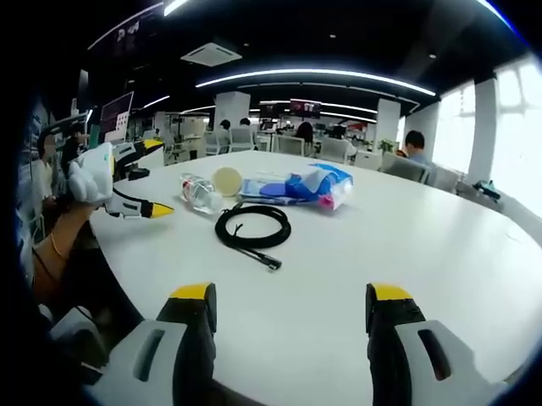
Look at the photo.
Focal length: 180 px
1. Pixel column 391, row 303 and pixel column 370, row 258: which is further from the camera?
Pixel column 370, row 258
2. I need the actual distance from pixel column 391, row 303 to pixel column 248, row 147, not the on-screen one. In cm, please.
About 346.0 centimeters
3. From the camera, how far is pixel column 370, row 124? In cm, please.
About 456.0 centimeters
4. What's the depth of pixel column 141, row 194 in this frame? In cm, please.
About 39.7 centimeters
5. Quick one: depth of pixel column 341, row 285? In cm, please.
About 19.3 centimeters
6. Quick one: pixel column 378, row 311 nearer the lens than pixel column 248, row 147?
Yep
